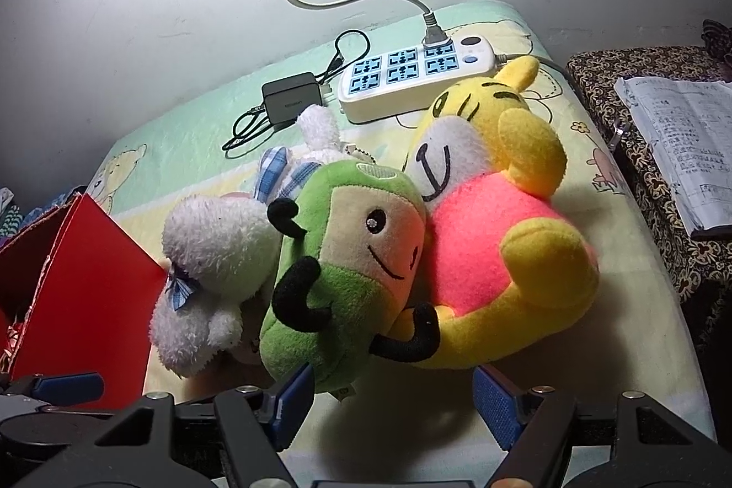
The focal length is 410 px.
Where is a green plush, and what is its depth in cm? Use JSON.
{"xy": [352, 230], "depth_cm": 19.6}
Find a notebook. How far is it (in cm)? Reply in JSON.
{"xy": [728, 183], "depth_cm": 37.2}
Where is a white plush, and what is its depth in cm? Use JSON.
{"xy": [223, 242], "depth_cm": 22.3}
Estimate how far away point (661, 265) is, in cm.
24.6
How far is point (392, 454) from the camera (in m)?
0.226
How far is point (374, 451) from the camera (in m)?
0.230
